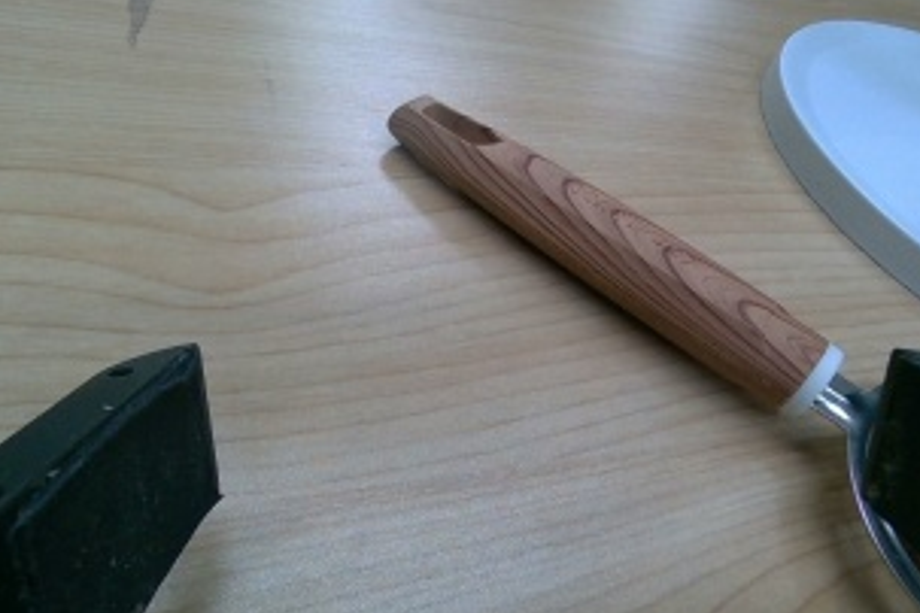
Operator: Not the length, the width: how wide is the wooden handle? A rough figure will do. Answer in a sentence.
Robot: That'd be about 0.02 m.
Operator: How far does the wooden handle extend at its longest? A rough figure will do. Answer in a sentence.
Robot: That's around 0.12 m.
Operator: What's the distance to the wooden handle from the camera position? A rough figure will do. Tell me briefly.
Robot: Looks like 0.15 m.
